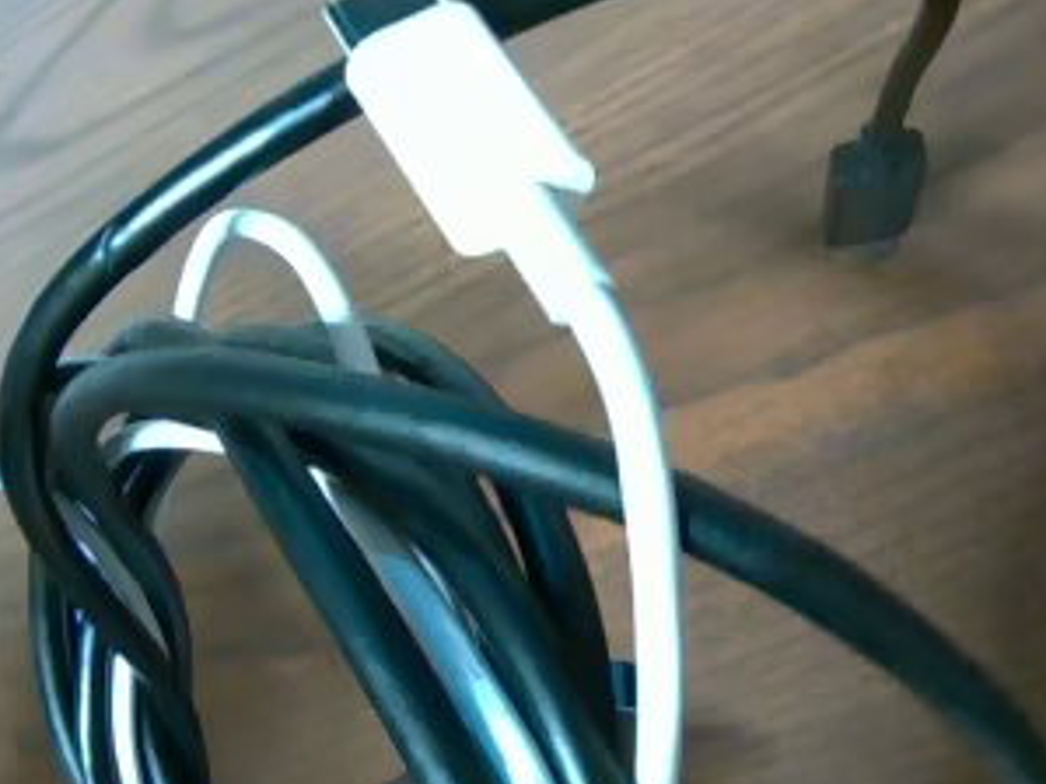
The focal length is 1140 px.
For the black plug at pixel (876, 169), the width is 17 mm.
